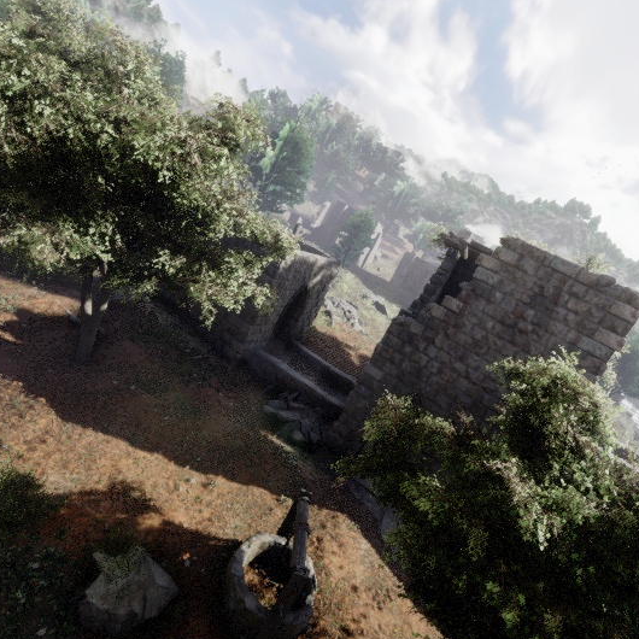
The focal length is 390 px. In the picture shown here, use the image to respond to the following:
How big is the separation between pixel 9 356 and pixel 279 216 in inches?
1664

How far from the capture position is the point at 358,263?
5133cm

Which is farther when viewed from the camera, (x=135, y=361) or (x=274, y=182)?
(x=274, y=182)

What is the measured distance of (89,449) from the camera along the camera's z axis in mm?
9165

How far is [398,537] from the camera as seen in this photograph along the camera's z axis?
660 centimetres

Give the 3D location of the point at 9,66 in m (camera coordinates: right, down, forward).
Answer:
(-5.49, -4.49, 7.05)

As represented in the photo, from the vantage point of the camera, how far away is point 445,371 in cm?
1245

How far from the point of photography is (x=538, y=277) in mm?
11248

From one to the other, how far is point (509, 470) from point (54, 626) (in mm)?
7504

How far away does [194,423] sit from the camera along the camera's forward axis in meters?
11.5

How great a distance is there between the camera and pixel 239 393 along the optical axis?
14228 mm

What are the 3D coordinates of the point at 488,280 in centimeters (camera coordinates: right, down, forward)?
(527, -123, 1173)

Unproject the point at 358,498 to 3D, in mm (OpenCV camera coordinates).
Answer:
(1350, 6017, 13018)

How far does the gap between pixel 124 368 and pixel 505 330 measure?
11682 millimetres

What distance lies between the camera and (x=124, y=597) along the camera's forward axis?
692 centimetres

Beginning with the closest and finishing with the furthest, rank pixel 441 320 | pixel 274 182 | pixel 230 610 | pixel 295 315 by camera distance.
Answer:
pixel 230 610
pixel 441 320
pixel 295 315
pixel 274 182

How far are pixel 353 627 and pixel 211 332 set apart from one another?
11133 mm

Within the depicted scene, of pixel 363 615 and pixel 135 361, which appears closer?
pixel 363 615

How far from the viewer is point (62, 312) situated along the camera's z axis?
13469 millimetres

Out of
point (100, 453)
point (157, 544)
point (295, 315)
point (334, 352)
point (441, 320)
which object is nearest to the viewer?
point (157, 544)

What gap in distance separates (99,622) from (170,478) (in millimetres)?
3261

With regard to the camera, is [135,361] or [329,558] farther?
[135,361]

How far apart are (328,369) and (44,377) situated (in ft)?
37.2
